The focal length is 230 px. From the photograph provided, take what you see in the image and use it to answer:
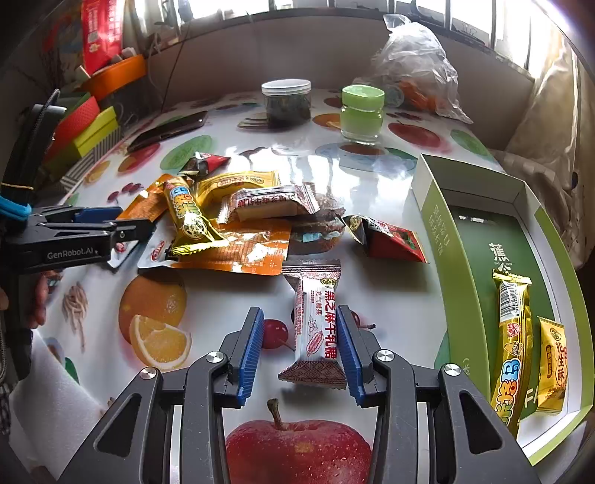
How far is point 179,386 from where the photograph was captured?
64mm

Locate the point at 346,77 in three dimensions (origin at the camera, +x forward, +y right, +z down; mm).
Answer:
(411, 116, -411)

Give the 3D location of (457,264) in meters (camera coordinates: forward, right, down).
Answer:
(0.110, 0.095, 0.007)

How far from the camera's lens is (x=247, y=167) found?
0.23 meters

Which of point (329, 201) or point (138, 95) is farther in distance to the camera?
point (138, 95)

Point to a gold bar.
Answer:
(511, 346)

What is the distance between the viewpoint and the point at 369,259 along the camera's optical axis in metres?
0.15

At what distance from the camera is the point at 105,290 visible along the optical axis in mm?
145

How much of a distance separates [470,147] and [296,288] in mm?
356

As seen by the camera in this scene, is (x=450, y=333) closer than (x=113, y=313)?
Yes

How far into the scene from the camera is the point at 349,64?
38.6cm

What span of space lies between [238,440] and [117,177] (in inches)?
14.64

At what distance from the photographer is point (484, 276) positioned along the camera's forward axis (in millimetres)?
130

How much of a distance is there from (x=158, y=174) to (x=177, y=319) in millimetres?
206

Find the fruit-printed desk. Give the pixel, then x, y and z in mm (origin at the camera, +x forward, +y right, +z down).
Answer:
(376, 298), at (133, 49, 28)

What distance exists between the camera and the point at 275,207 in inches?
6.53

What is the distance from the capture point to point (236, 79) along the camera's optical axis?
448 mm

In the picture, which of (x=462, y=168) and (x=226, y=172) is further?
(x=226, y=172)

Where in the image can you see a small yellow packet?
(554, 367)

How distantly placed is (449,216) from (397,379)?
107 millimetres

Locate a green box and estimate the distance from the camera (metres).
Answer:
(439, 231), 0.137 metres
